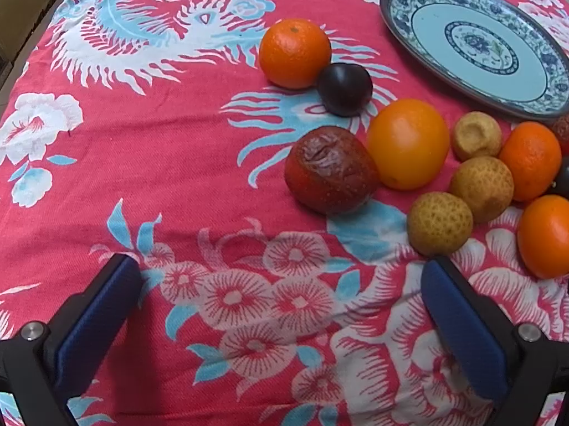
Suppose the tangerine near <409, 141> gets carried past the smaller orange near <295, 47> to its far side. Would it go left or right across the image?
left

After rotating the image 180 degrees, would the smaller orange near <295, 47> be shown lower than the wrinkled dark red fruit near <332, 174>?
yes

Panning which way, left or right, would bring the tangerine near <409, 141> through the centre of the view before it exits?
right

